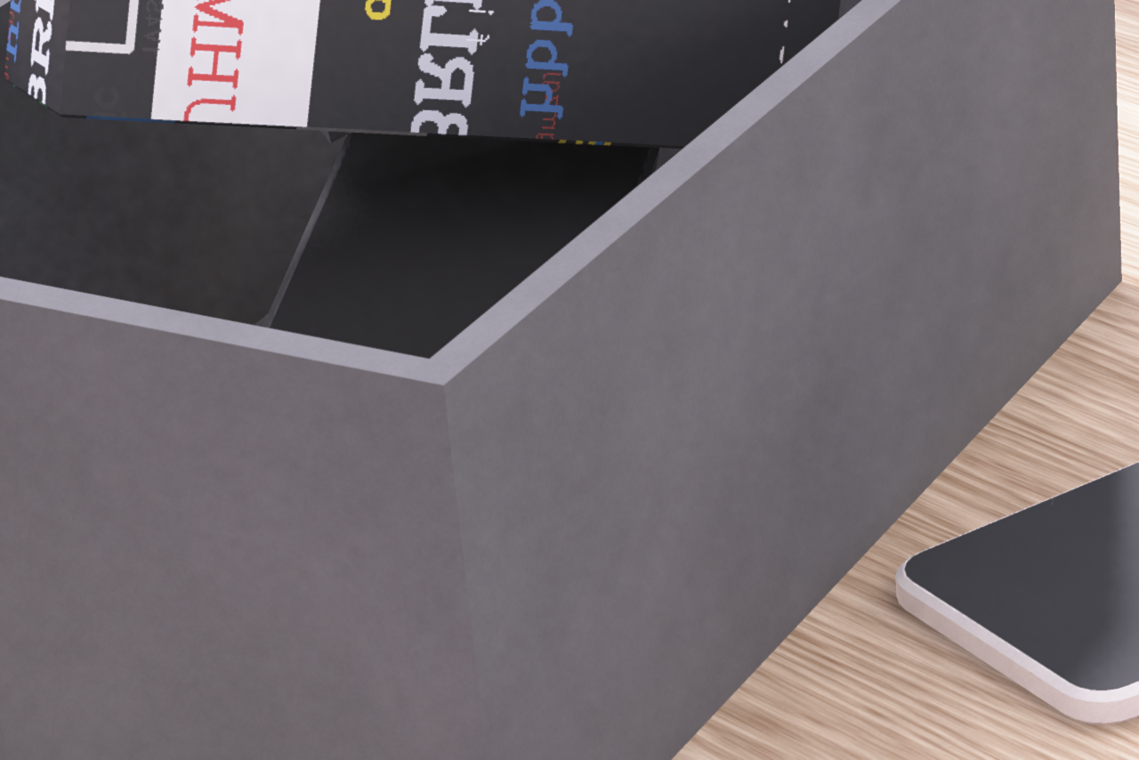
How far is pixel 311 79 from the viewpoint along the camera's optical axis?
85.6 centimetres

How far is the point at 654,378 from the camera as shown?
0.789 m

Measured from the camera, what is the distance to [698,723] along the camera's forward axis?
83.2 cm

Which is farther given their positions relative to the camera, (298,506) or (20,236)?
(20,236)

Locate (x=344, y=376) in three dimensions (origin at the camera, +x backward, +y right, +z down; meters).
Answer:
(-0.730, -0.041, -0.001)

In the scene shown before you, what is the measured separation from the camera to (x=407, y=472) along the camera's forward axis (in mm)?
733

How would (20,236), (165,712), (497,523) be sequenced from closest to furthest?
(497,523) < (165,712) < (20,236)

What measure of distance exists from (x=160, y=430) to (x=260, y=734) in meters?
0.066

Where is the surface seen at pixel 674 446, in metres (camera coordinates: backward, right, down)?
(-0.801, 0.021, 0.013)

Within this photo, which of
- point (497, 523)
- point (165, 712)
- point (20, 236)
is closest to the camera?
point (497, 523)

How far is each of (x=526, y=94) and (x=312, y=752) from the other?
17.1cm

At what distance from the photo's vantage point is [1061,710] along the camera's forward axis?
82.4 cm

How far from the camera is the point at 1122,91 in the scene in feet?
3.611

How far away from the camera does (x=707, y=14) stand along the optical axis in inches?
34.97

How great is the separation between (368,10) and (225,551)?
0.478 feet

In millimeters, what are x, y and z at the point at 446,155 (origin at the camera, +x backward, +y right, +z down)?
(-918, -28, -51)

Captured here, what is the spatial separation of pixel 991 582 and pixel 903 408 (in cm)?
5.4

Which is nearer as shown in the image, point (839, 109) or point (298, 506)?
point (298, 506)

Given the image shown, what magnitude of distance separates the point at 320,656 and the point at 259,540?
26 mm

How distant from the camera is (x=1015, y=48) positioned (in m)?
0.917

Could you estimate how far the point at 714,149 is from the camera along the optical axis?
79.9 centimetres

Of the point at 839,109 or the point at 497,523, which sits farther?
the point at 839,109

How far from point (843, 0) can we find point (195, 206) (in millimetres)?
168
